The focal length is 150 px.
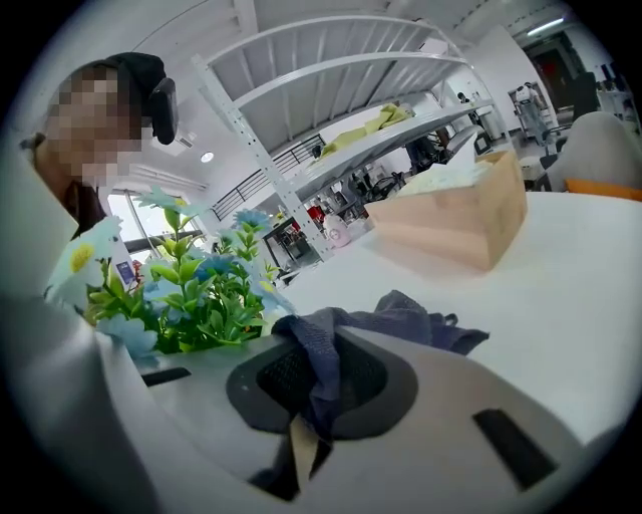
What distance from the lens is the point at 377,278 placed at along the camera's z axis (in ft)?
0.698

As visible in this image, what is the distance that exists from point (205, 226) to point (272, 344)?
7.183m

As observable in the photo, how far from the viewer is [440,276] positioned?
0.140 meters

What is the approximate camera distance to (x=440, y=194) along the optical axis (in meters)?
0.110

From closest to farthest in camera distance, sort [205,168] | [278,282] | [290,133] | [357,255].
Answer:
1. [357,255]
2. [290,133]
3. [278,282]
4. [205,168]

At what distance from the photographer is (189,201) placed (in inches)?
187.24

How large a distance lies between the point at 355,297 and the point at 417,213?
5.36 inches

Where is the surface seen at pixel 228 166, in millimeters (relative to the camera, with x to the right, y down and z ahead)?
(-4300, -3766, 5422)

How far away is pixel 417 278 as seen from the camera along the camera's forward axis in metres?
0.161

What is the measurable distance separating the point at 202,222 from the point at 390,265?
7.258 meters

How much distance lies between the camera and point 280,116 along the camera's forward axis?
64.9cm

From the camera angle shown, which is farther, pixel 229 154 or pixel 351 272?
pixel 229 154

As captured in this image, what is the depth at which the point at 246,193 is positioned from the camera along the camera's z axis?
20.418 feet

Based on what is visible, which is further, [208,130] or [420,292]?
[208,130]

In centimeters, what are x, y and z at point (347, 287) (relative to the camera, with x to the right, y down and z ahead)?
(3.4, 5.8, 24.2)

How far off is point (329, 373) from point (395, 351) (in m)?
0.042

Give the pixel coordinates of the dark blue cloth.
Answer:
[322,346]

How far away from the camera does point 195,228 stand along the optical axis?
480.2 cm
